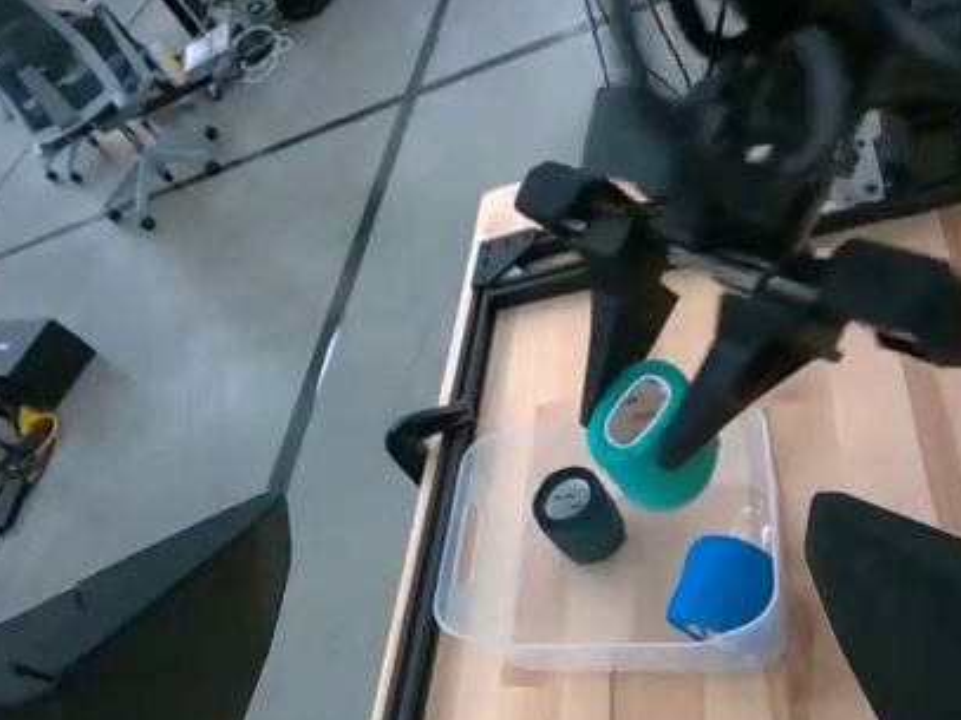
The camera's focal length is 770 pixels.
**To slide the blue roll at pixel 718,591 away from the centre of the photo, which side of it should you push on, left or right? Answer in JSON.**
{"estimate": "left"}

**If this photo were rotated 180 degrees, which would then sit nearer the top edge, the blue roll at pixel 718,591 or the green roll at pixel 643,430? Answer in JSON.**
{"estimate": "the blue roll"}

